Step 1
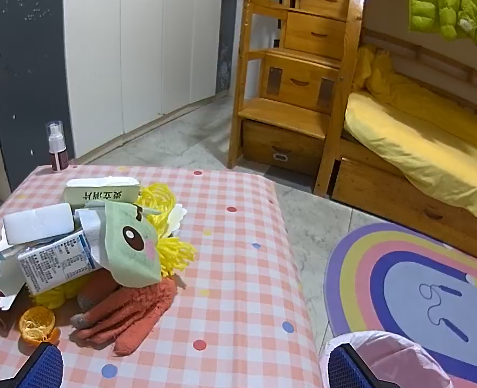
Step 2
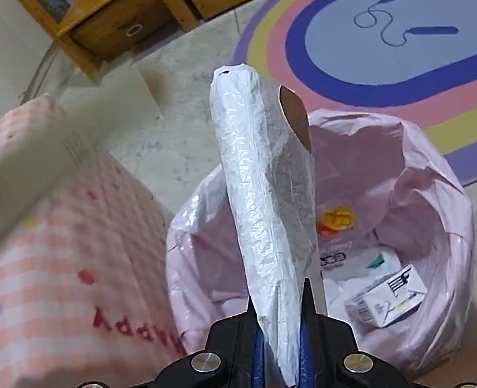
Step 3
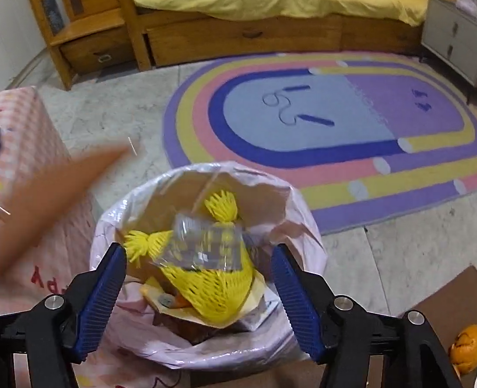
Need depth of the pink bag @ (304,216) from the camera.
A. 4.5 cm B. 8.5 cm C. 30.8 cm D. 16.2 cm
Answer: C.
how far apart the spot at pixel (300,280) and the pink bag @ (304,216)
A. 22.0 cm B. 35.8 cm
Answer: A.
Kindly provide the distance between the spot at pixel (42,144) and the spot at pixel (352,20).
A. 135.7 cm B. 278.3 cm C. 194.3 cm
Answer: A.
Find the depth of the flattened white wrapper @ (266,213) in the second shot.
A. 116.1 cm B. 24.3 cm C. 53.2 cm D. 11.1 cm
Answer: D.
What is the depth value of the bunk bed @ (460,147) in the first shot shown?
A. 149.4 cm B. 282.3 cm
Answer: A.
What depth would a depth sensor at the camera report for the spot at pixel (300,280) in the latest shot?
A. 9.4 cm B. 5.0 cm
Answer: A.
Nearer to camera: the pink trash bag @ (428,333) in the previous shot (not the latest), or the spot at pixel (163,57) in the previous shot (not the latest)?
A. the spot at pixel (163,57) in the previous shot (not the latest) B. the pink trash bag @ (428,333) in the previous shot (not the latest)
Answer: B.
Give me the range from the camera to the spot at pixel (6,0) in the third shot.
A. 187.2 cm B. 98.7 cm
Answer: B.
